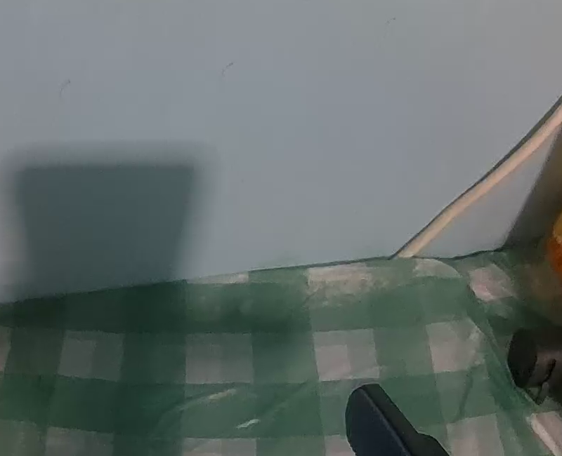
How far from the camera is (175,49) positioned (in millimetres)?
149

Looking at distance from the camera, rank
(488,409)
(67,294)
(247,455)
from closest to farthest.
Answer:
(247,455), (488,409), (67,294)

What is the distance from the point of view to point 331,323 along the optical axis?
0.782 ft

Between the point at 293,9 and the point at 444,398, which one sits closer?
the point at 293,9

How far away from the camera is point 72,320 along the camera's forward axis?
0.722 ft

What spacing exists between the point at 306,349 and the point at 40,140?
168 mm

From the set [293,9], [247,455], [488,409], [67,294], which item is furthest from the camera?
[67,294]

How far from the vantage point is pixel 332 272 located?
0.846 feet

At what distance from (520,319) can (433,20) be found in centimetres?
18.8

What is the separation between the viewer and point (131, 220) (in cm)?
20.3

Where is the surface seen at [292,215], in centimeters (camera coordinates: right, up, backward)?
(0.6, 0.6, -22.8)

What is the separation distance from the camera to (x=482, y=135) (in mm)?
217

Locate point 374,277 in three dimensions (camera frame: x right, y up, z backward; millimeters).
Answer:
(57, -28, -258)

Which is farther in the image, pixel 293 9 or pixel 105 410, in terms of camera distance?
pixel 105 410

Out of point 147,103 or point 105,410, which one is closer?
point 147,103

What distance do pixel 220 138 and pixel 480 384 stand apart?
19.2 centimetres

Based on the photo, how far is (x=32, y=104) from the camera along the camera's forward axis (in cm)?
14.6

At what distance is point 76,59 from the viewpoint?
14.0 centimetres

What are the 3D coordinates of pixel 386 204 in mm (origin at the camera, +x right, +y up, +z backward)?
(60, 14, -238)

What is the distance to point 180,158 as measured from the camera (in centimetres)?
18.5

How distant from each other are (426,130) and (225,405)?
0.168m

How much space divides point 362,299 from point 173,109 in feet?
0.494

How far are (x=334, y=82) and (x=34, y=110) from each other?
123mm
